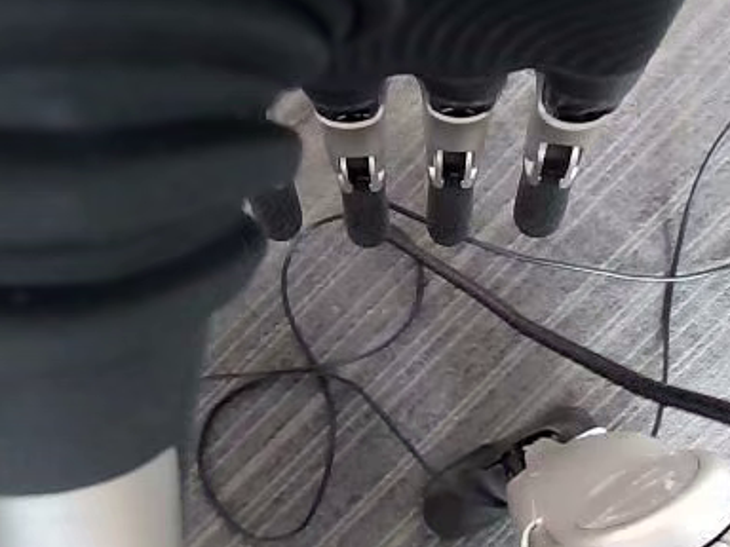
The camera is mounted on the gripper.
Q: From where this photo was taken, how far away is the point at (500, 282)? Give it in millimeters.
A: 539 mm
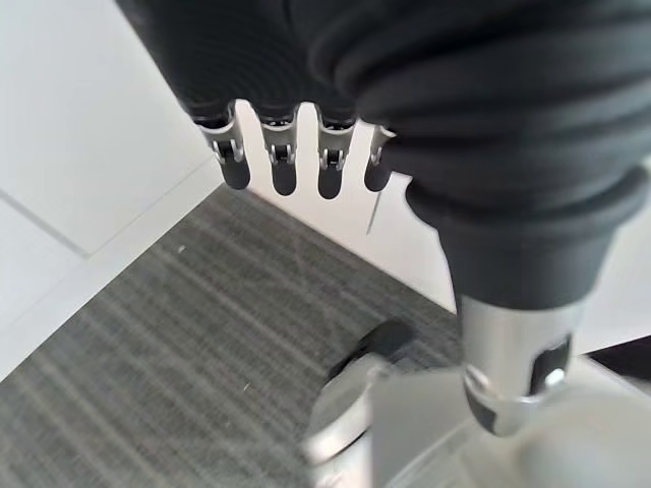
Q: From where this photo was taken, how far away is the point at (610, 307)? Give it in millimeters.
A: 415 mm
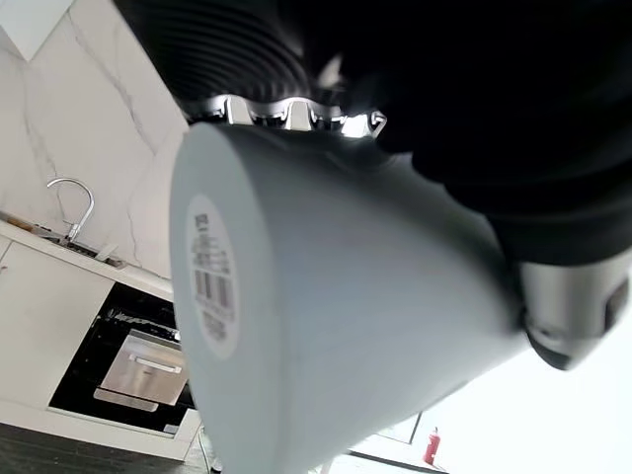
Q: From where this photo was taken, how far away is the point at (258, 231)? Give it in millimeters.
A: 65 mm
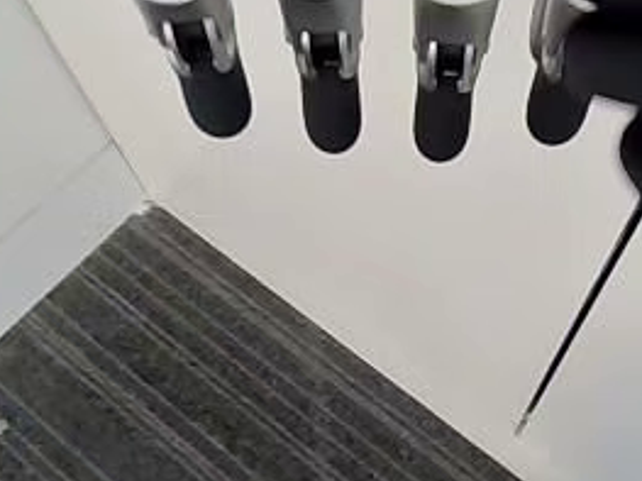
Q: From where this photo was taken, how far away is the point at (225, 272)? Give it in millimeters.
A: 735 mm
